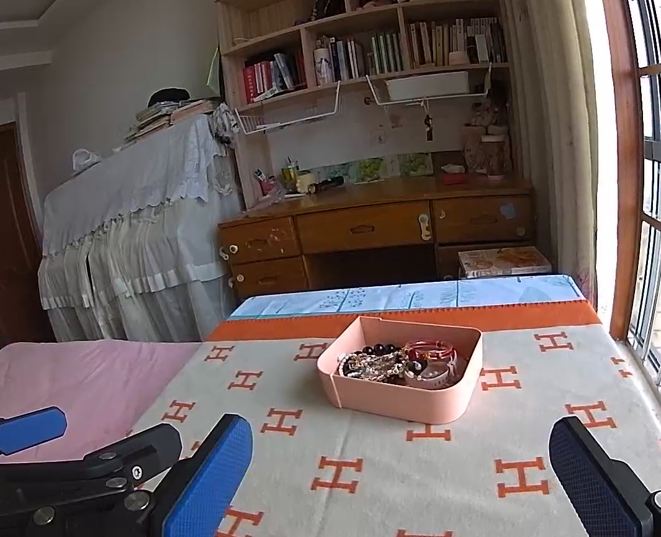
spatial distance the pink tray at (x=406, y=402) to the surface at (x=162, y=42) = 2.2 m
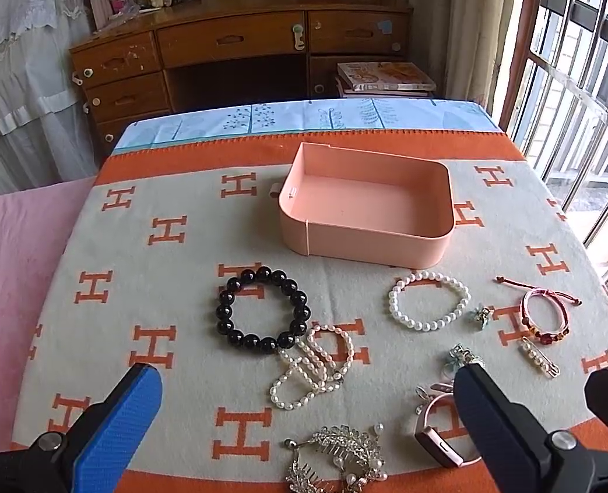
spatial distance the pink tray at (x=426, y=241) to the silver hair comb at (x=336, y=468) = 0.2 m
